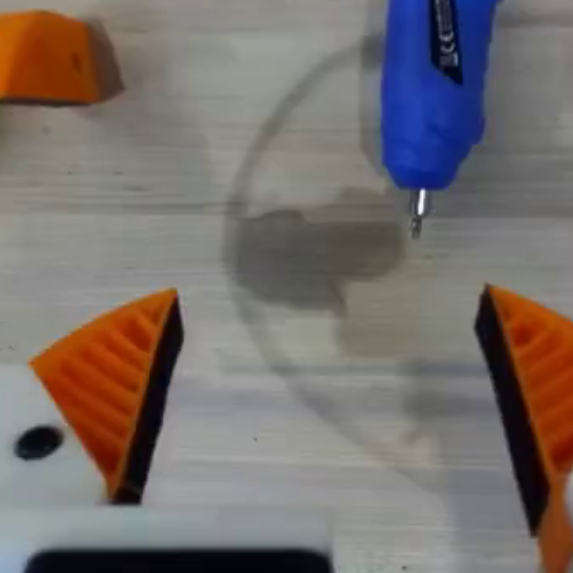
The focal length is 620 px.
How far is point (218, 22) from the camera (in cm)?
30.5
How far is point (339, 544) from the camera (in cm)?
37.5
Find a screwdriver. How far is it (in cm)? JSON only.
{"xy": [437, 75], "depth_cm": 26.2}
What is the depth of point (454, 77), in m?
0.263
